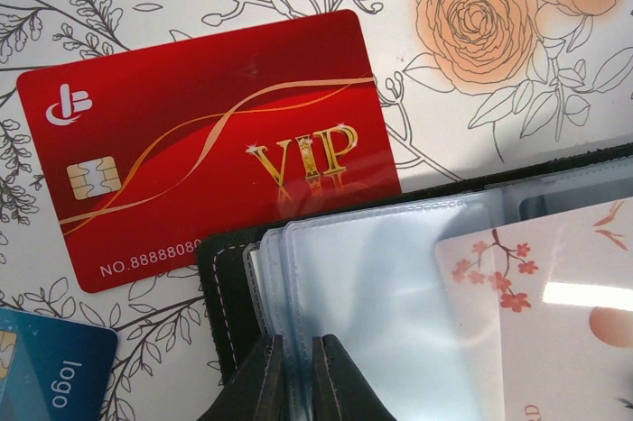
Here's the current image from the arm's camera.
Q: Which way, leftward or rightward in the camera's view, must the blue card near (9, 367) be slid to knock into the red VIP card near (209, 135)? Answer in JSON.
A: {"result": "rightward"}
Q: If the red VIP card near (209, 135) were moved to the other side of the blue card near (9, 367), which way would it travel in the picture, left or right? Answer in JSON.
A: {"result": "left"}
